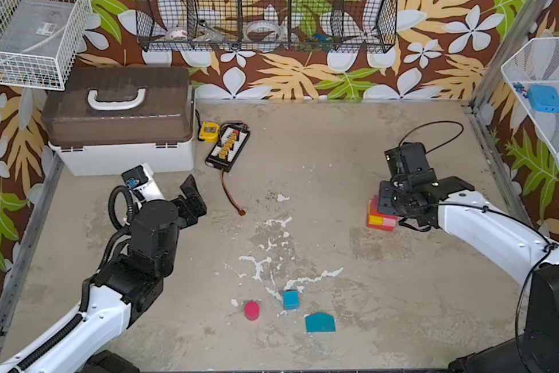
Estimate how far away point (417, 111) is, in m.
1.224
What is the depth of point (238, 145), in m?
1.111
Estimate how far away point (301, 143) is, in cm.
113.7
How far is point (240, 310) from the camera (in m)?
0.859
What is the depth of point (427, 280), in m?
0.905
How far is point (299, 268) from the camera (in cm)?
92.1
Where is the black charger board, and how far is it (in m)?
(234, 135), 1.127 m
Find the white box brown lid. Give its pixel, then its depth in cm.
(153, 115), 89.0 cm
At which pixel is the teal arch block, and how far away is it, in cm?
(316, 322), 85.1 cm
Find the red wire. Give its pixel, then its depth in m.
(241, 211), 1.000 m
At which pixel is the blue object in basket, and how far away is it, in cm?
(547, 98), 87.4 cm
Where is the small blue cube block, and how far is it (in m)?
(292, 299), 0.869 m
